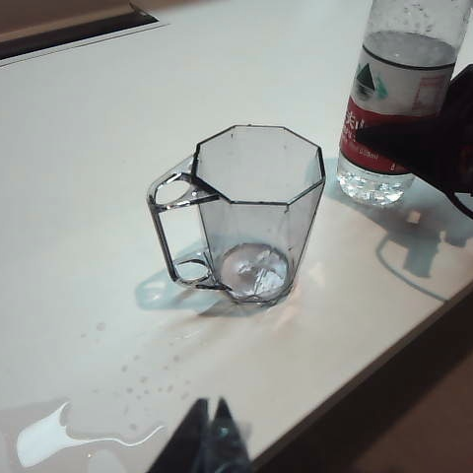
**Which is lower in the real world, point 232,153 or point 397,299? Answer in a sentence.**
It's point 397,299.

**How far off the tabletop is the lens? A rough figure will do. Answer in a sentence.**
It's 26 cm up.

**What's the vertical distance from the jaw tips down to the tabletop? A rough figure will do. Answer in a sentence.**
The tips are 16 cm up.

